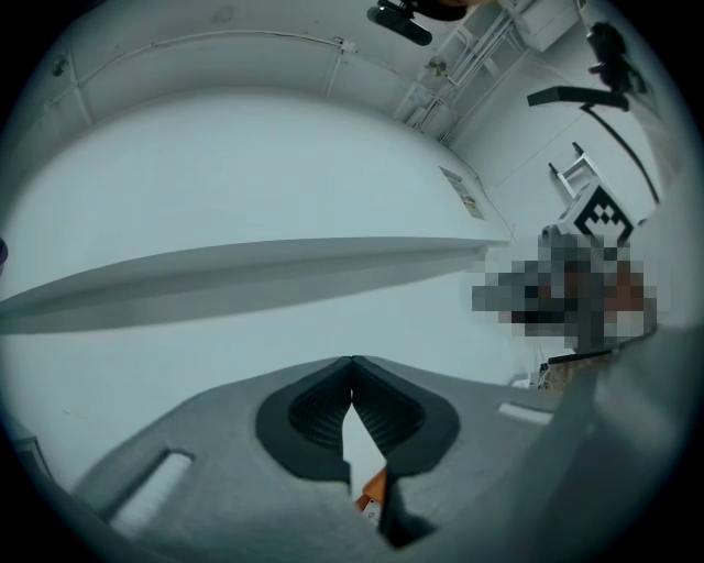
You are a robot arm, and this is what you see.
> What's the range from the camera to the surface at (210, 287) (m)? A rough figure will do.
0.45 metres
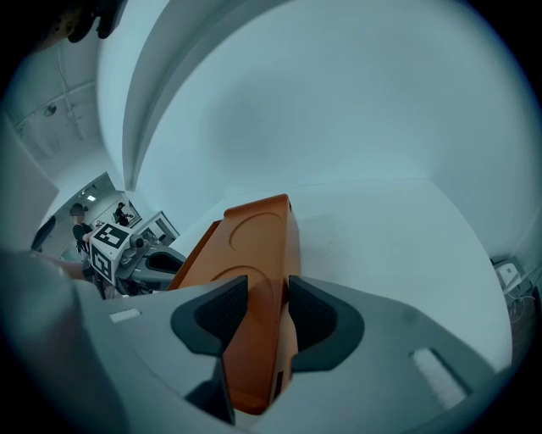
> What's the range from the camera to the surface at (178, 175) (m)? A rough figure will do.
0.74 metres
